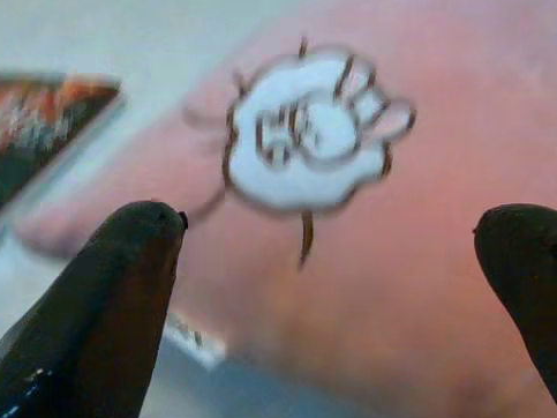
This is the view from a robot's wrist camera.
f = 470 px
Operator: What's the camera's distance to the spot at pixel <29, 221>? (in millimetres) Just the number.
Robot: 197
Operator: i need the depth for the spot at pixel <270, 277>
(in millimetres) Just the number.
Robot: 165
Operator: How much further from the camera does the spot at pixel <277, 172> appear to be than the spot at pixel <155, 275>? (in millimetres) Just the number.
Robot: 87
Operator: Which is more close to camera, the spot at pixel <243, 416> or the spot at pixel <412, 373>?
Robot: spot at pixel <412, 373>
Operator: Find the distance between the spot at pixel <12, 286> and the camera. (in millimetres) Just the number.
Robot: 266
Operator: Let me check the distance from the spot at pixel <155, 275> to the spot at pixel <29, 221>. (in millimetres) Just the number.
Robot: 138
